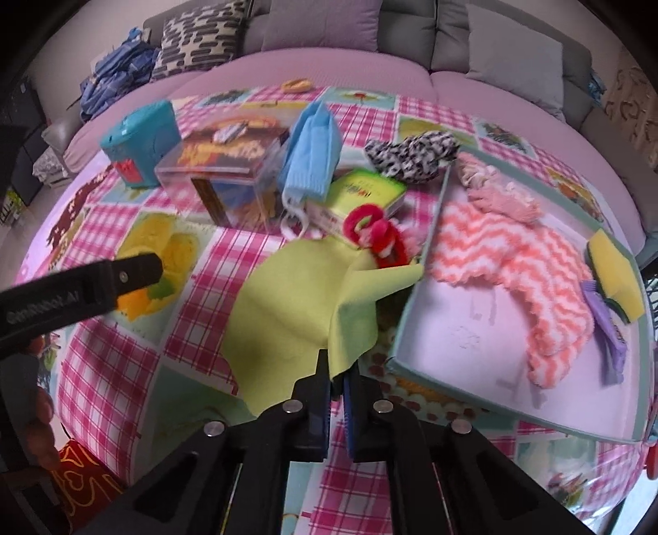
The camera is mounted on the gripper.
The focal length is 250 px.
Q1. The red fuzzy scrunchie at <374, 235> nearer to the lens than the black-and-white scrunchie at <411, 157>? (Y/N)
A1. Y

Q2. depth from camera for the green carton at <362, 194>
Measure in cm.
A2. 16.2 cm

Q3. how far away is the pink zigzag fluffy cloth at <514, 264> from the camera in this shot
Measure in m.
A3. 0.147 m

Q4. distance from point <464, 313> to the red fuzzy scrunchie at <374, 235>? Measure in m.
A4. 0.080 m

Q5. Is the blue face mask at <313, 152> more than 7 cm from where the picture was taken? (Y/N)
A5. Y

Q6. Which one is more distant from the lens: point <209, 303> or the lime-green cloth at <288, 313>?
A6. point <209, 303>

